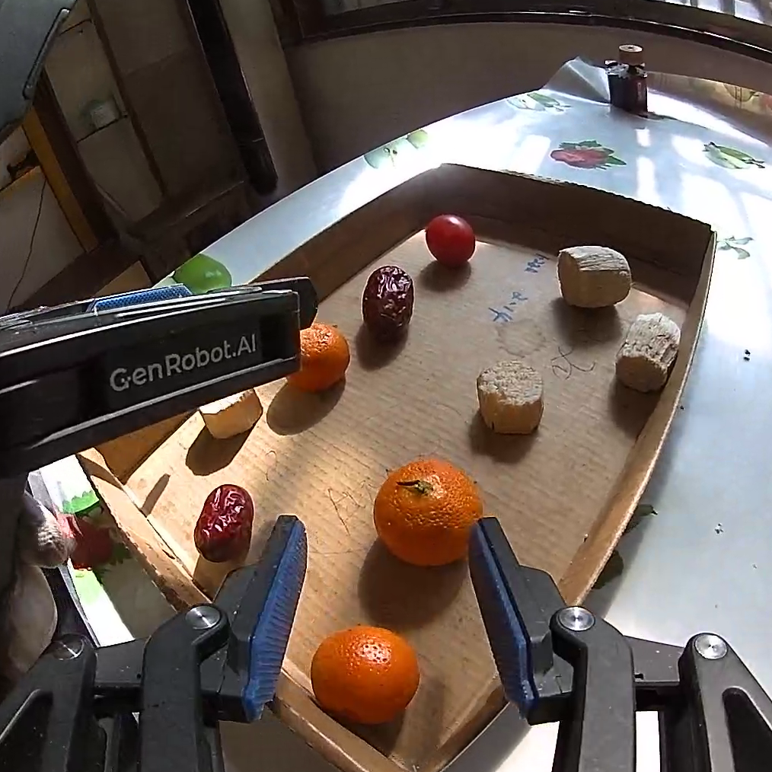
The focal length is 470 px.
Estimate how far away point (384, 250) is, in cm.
30.5
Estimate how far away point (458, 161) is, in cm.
39.9
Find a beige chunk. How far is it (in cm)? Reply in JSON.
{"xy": [647, 352], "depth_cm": 17.2}
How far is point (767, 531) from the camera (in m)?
0.134
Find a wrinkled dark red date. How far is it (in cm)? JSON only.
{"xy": [389, 287], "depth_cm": 22.9}
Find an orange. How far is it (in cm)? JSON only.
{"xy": [363, 668], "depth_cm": 11.3}
